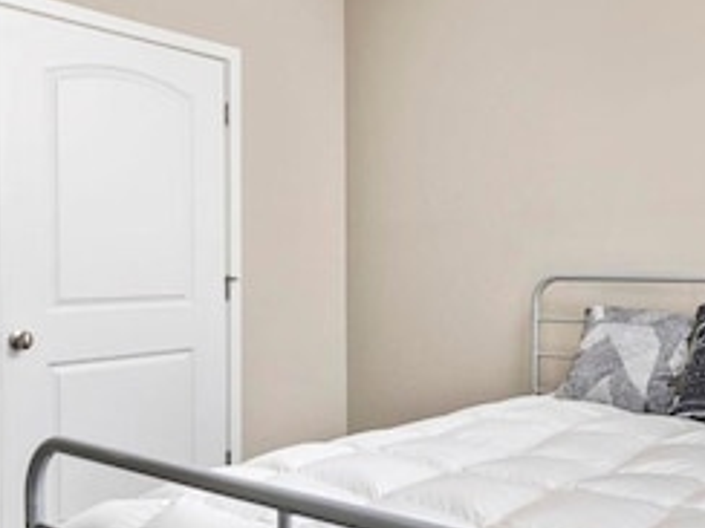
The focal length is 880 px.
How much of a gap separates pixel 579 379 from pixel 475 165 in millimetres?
1160

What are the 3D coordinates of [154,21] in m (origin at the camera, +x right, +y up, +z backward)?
(-0.69, 0.87, -3.40)

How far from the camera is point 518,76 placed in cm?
349

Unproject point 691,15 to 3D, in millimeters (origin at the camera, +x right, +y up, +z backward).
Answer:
(1204, 882, -2989)

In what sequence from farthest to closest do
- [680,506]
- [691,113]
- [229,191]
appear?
[229,191] → [691,113] → [680,506]

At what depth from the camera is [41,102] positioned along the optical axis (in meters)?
3.10

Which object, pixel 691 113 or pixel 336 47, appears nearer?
pixel 691 113

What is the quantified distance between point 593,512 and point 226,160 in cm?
244

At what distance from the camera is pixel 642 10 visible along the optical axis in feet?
10.2

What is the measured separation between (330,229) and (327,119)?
1.62 feet

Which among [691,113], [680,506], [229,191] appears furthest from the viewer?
[229,191]

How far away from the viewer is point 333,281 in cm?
408

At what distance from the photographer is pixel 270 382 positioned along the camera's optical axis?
3.80 meters

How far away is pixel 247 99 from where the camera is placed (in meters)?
3.71

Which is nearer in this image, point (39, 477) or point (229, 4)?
point (39, 477)

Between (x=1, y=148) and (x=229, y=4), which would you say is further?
(x=229, y=4)

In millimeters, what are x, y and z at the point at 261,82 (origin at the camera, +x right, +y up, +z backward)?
(-347, 743, -3773)

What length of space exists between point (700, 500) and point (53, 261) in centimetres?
227

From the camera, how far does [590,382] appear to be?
2.78m

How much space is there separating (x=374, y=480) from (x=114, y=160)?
1.89 meters

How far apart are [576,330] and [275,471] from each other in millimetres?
1766

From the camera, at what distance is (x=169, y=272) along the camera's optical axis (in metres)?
3.43

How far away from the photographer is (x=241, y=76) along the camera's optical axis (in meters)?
3.68
